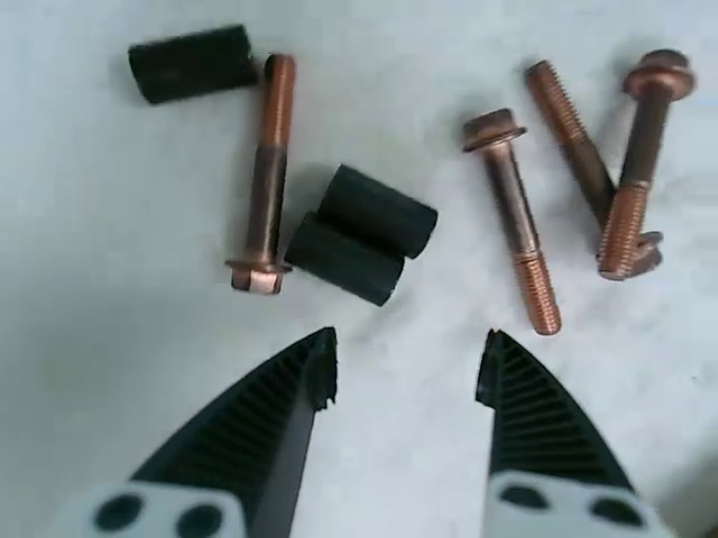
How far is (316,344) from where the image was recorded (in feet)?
0.407

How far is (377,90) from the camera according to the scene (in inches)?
6.74

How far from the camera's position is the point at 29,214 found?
6.32 inches

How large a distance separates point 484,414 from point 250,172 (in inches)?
4.59

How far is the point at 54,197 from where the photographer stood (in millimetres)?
161

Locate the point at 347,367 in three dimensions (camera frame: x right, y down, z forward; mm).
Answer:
(-8, 34, 173)

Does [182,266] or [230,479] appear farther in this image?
[182,266]

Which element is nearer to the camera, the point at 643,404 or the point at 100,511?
the point at 100,511

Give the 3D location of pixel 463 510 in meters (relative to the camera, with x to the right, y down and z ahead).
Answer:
(0.034, 0.086, 0.180)

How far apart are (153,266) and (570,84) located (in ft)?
0.510

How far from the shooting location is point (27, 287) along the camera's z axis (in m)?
0.161

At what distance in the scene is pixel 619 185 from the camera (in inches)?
6.26

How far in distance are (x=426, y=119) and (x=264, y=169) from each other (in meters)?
0.058

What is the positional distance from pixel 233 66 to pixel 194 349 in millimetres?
91

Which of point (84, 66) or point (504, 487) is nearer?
point (504, 487)

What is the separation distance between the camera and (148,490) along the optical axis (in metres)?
0.075

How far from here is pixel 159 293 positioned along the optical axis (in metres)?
0.166

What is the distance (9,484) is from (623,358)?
0.702ft

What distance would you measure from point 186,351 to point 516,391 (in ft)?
0.359

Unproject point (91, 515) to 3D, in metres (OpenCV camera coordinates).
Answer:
(-0.039, 0.034, 0.070)

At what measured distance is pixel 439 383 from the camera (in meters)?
0.177
